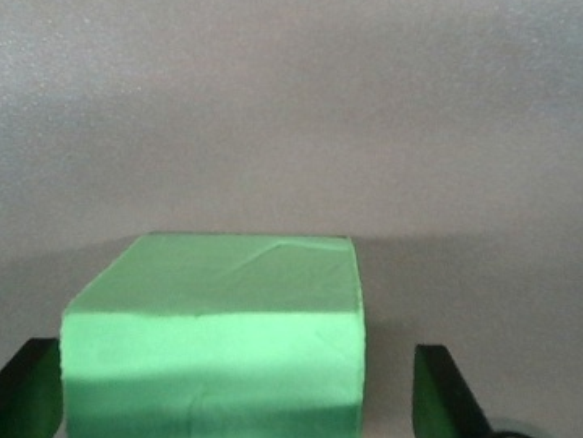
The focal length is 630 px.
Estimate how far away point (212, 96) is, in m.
0.174
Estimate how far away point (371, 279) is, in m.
0.178
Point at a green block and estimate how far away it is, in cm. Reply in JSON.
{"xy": [216, 304], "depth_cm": 12.6}
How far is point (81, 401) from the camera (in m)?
0.121
